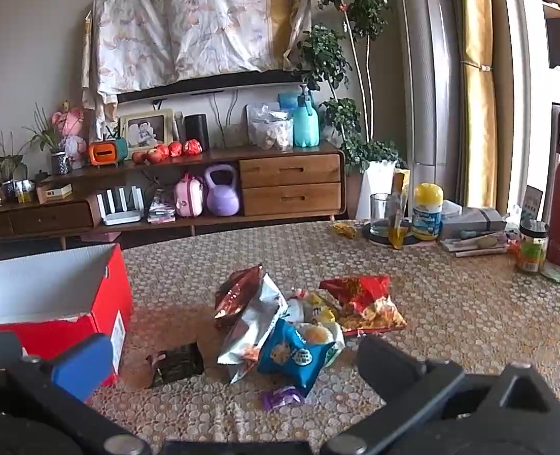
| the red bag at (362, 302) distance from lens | 47 cm |
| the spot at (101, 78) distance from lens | 180 cm |
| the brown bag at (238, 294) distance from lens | 46 cm |
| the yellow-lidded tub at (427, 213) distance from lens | 73 cm |
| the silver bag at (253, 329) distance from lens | 42 cm |
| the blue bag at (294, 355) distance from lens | 39 cm |
